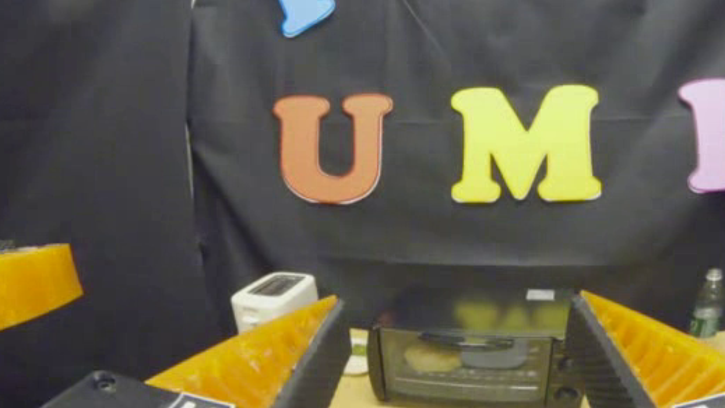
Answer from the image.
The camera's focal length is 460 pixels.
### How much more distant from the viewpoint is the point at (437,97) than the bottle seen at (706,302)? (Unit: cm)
Something like 36.9 centimetres.

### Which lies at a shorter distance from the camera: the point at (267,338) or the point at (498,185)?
That's the point at (267,338).

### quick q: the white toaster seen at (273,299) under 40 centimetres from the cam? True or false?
false

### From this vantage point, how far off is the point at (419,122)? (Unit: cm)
Approximately 105.2 centimetres.

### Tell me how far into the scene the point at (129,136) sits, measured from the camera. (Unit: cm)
Looks like 104.4 centimetres.

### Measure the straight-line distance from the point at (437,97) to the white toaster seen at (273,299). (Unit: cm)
Close to 64.7 centimetres.

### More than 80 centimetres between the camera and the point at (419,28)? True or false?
true

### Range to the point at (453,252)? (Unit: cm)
Looks like 106.4 centimetres.

